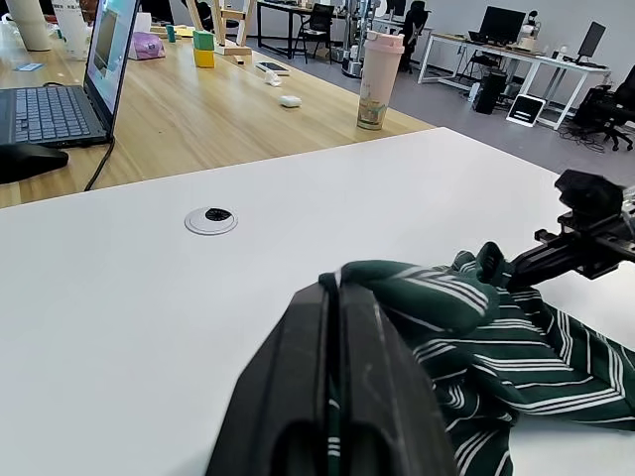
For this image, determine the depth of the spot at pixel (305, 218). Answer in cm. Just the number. 38.8
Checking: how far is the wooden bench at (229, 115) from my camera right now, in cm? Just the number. 63.8
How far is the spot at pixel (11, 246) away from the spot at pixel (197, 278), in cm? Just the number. 18.4
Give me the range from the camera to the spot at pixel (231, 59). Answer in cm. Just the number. 101.9
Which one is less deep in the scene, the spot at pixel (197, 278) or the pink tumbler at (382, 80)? spot at pixel (197, 278)
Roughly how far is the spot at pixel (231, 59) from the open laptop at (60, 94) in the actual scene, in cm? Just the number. 59.7
